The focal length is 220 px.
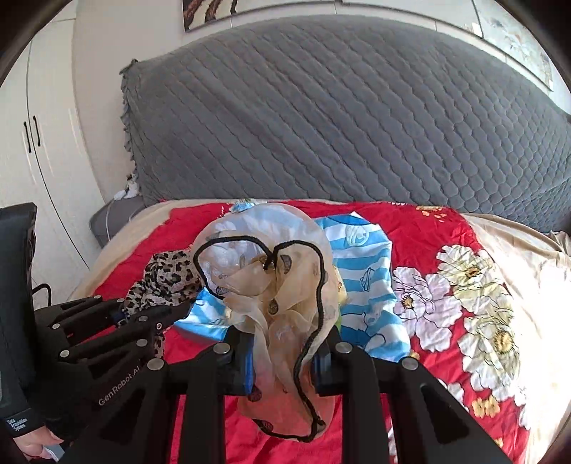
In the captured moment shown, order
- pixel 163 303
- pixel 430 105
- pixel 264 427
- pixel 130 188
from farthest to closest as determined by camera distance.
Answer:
pixel 130 188 → pixel 430 105 → pixel 163 303 → pixel 264 427

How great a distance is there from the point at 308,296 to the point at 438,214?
0.503m

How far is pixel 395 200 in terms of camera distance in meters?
0.550

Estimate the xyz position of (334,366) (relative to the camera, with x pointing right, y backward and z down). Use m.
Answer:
(0.018, -0.070, 0.042)

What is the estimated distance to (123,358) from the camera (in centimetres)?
7.8

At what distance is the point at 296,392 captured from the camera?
7.6 cm

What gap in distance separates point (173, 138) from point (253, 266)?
70.5 centimetres

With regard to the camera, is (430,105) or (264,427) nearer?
(264,427)

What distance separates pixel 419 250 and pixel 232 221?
0.376 meters

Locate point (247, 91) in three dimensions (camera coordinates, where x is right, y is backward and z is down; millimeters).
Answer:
(-99, -484, -436)

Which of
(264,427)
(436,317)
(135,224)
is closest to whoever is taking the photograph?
(264,427)

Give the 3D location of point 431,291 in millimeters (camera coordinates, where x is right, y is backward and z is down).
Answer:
(234, -286, 66)

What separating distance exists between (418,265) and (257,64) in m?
0.626

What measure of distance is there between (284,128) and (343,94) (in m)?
0.184

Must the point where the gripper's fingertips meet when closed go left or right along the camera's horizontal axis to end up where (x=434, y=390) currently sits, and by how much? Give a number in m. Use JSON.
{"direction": "right", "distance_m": 0.048}

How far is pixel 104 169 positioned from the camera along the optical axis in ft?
3.356

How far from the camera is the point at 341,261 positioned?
1.193ft

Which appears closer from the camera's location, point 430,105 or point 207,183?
point 430,105

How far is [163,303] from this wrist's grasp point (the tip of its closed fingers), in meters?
0.090

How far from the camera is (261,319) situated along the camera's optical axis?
8.6 cm

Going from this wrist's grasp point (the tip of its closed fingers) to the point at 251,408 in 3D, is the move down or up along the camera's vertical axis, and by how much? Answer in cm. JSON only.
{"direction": "down", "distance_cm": 3.3}

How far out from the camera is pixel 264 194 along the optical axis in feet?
2.095

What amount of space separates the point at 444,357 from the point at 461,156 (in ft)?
1.818

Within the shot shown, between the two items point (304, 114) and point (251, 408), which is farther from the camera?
point (304, 114)

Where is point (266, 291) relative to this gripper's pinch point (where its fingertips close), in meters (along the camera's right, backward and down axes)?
(-0.009, 0.035, -0.018)

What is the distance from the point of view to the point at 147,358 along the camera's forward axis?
0.294 ft

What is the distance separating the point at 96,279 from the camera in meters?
0.398
